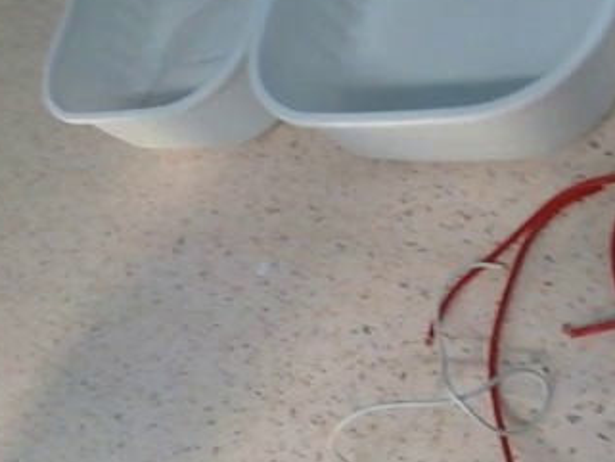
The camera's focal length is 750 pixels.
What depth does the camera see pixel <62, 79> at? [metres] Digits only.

0.451

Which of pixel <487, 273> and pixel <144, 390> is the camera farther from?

pixel <144, 390>

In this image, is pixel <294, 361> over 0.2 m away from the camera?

Yes.

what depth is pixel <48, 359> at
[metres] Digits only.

0.453

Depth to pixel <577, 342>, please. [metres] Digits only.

0.294

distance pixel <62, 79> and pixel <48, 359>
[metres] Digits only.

0.172

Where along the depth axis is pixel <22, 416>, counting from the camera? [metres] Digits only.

0.446

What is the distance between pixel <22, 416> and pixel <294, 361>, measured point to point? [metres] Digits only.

0.198

